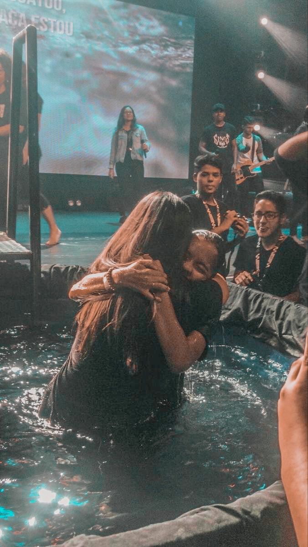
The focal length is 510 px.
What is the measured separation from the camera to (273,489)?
1499 millimetres

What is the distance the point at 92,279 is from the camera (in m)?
2.04

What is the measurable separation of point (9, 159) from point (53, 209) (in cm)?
743

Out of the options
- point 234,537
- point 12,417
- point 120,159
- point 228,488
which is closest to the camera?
point 234,537

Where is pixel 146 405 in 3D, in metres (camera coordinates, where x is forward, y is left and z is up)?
(2.14, 0.03, -0.55)

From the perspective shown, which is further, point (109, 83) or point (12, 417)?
point (109, 83)

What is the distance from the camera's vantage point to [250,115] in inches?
478

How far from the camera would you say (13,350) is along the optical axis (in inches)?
147

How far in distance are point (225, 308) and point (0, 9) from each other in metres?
8.02

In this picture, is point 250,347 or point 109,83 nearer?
point 250,347

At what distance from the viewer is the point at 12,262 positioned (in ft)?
16.1

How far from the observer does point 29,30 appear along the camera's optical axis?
377 cm

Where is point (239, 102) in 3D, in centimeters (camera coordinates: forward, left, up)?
(1289, -215, 429)

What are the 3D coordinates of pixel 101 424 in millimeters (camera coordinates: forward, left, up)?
(2156, 221, -632)

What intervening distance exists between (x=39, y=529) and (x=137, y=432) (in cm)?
57

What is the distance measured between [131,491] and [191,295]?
804mm

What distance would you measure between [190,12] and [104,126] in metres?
3.37

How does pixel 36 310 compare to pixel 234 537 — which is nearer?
pixel 234 537

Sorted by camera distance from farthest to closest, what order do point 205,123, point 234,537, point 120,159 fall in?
point 205,123
point 120,159
point 234,537

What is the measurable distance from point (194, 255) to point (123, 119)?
7870 mm

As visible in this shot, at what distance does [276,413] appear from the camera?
2906 mm

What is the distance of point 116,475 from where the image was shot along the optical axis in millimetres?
2086

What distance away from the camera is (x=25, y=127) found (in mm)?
5230
